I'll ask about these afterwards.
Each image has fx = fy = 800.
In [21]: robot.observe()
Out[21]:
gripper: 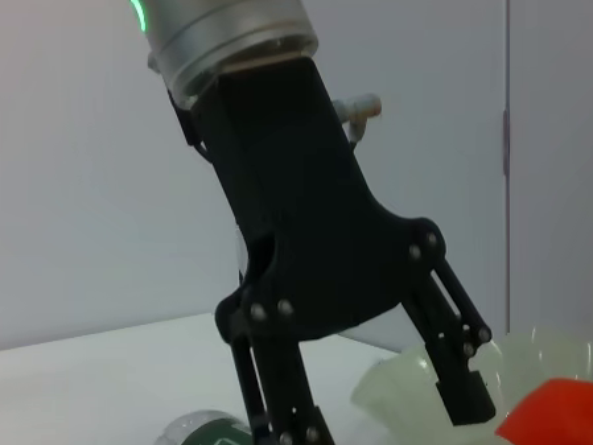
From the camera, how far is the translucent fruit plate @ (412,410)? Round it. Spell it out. nineteen inches
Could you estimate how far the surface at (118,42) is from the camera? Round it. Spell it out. thirty-three inches
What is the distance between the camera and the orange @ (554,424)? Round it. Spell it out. fifteen inches
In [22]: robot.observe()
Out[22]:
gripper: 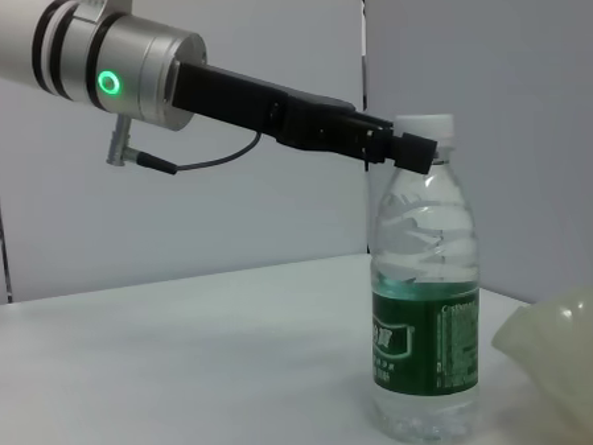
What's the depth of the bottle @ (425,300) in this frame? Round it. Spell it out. sixteen inches
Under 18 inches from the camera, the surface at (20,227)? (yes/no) no
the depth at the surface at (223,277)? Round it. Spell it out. thirty-three inches
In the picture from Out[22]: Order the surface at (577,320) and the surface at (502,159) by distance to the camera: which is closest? the surface at (577,320)
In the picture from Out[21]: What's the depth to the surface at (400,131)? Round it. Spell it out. twenty-seven inches
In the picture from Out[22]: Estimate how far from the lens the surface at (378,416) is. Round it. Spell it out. eighteen inches
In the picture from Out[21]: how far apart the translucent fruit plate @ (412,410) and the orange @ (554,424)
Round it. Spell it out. five inches
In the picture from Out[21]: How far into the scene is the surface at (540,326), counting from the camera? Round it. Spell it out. twenty-three inches
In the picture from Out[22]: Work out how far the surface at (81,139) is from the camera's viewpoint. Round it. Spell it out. thirty-two inches
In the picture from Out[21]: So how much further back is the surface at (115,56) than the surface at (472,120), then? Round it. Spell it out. nine inches
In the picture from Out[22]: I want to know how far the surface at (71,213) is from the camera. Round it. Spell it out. thirty-two inches
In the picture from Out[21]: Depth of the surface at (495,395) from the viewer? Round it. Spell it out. twenty inches
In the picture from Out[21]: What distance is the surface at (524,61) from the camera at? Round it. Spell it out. twenty-three inches
